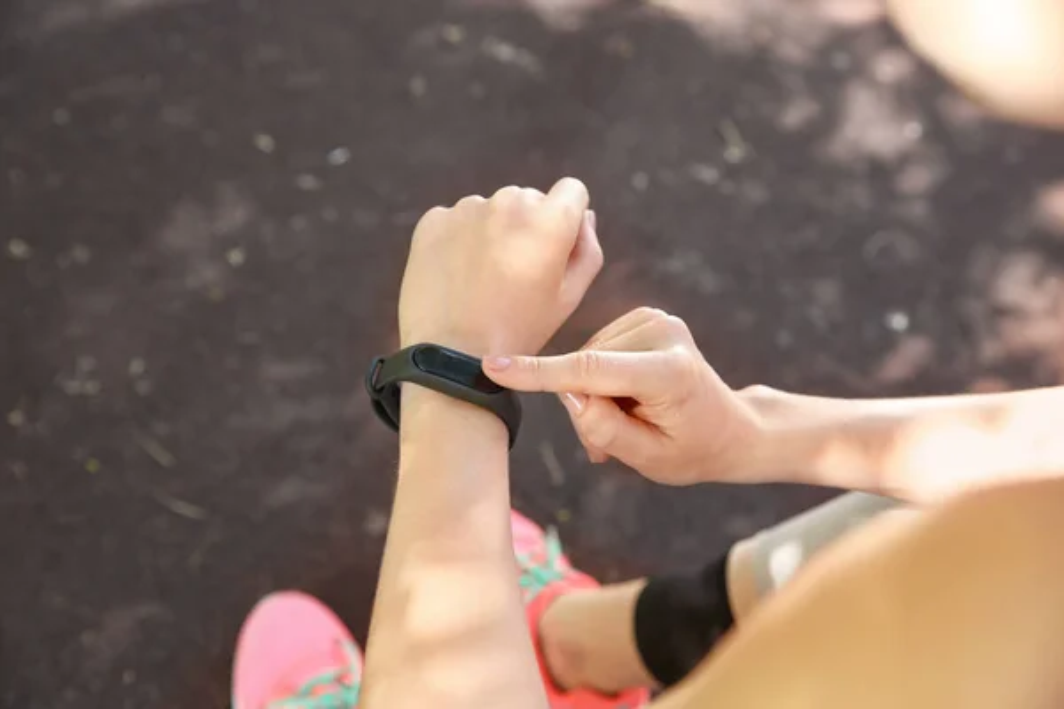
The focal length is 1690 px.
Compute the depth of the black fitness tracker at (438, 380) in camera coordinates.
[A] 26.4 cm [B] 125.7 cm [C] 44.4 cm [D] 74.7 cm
D
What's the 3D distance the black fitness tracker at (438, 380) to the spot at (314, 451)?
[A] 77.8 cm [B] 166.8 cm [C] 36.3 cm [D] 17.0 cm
C
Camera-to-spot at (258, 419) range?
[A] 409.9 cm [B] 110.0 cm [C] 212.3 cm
B
